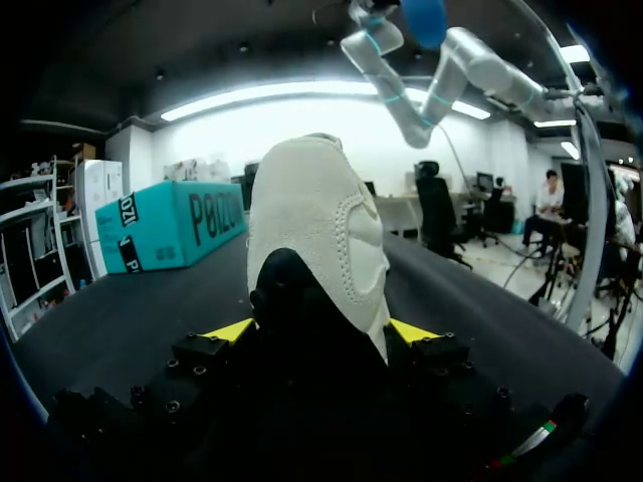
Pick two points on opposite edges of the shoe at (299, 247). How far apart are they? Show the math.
True size: about 5.4 cm
Opposite edges: (248, 247), (382, 247)
Size in pixels = 382 - 248 = 134 px
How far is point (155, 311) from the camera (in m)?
0.172
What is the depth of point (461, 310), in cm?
14.1
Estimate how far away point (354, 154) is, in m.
3.025
